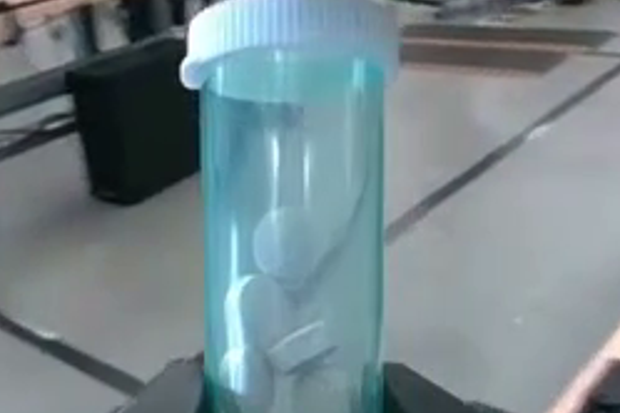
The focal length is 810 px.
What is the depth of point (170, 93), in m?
3.355
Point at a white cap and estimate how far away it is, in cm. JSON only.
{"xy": [277, 18], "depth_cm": 9.2}
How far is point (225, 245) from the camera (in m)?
0.098
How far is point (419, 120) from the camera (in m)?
3.777
